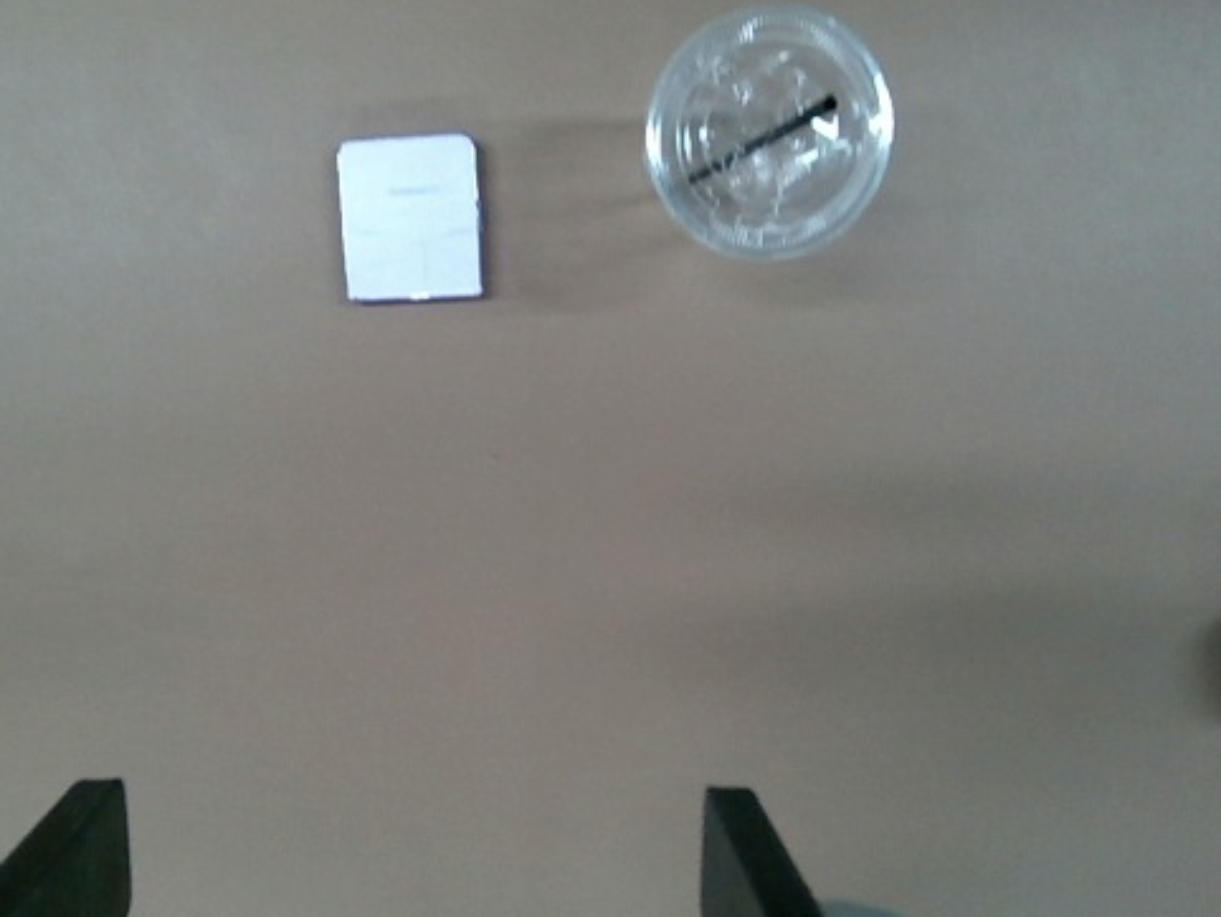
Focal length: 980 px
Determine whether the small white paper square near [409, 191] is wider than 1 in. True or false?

True.

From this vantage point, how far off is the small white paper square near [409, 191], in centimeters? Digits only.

52.2

